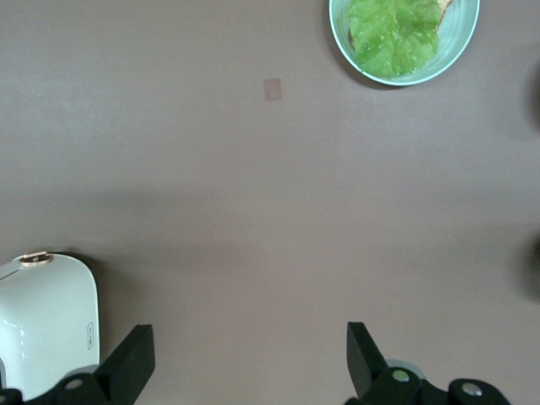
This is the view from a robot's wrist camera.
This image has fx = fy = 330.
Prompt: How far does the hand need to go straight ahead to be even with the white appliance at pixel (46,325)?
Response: 225 mm.

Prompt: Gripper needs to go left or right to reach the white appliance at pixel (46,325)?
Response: Left.

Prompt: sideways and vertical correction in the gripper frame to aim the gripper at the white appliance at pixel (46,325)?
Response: 268 mm to the left, 104 mm down.

